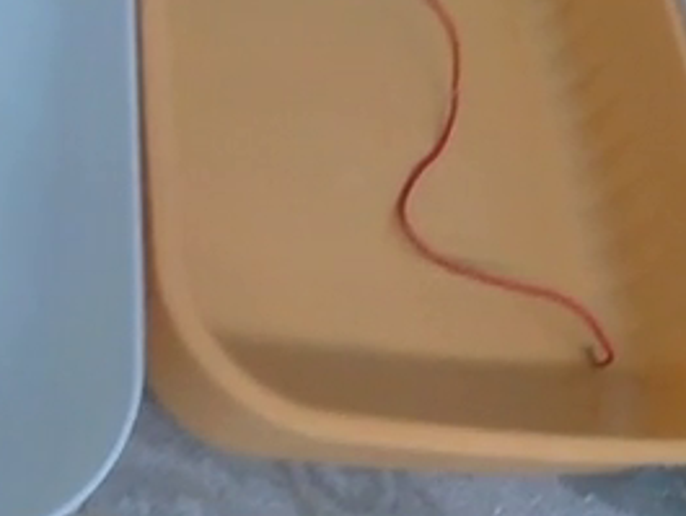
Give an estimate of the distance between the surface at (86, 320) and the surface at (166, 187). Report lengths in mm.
Roughly 45 millimeters.
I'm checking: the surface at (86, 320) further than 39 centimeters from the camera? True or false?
False.
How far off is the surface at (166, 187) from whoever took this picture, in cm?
Roughly 28.8 centimeters.
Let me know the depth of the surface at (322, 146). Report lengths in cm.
Roughly 41.6 centimeters.
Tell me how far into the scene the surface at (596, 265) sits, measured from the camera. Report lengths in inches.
Roughly 17.8 inches.
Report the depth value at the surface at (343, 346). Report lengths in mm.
Roughly 377 millimeters.
